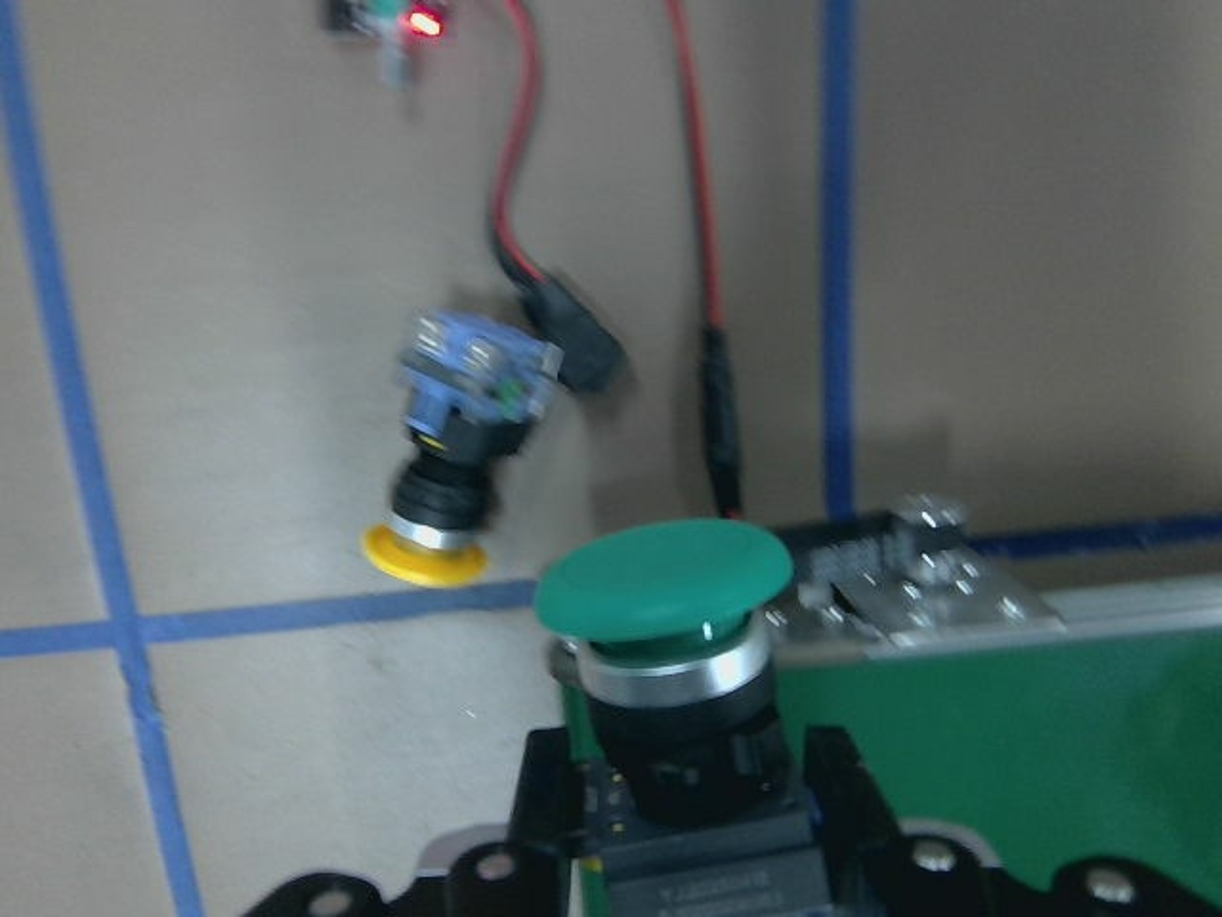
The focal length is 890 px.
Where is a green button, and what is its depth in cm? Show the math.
Pixel: (669, 577)
Edges: (538, 605), (787, 555)
Apparent span = √((787 - 538)² + (605 - 555)²) = 254 px
Real span ≈ 3.7 cm
Distance from the camera = focal length × real span / apparent span = 890 × 3.7 / 254 = 13.0 cm
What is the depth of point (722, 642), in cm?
12.1
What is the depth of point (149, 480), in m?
0.283
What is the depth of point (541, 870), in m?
0.111
